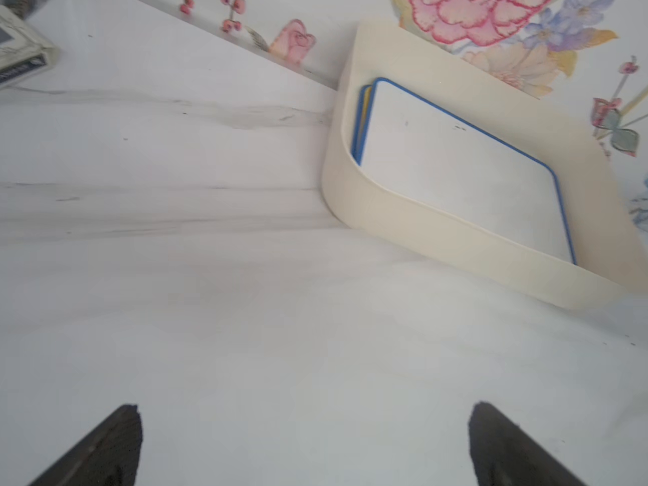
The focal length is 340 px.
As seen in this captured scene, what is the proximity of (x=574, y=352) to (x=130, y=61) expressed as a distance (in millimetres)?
554

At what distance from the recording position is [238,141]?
1.115 feet

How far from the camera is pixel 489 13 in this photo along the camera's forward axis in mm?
387

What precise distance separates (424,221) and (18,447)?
12.25 inches

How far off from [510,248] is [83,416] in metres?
0.347

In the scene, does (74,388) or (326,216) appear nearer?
(74,388)

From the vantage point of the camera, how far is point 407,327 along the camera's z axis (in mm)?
313

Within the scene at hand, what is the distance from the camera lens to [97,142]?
28.4 cm

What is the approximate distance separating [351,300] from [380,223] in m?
0.071

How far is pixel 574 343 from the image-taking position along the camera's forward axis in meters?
0.386

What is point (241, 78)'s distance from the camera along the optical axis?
38.4 cm

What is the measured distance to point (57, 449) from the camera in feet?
0.621

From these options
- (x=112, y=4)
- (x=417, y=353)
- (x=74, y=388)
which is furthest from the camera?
(x=112, y=4)

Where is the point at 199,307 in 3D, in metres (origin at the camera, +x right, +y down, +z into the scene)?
(-0.095, 0.046, 0.254)

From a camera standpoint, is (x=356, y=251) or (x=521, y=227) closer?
(x=356, y=251)

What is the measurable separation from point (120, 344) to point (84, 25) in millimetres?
319

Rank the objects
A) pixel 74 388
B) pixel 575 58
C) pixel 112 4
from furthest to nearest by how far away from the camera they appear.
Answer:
pixel 575 58
pixel 112 4
pixel 74 388

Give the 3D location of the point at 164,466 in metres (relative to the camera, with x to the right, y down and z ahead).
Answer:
(-0.098, 0.128, 0.204)

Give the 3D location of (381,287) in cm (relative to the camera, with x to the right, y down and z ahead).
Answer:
(5.3, 3.9, 32.3)

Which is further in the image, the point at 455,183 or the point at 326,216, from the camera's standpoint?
the point at 455,183

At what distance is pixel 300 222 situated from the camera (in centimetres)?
32.3

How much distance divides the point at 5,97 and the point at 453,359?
44.9cm

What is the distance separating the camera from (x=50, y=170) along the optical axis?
258mm
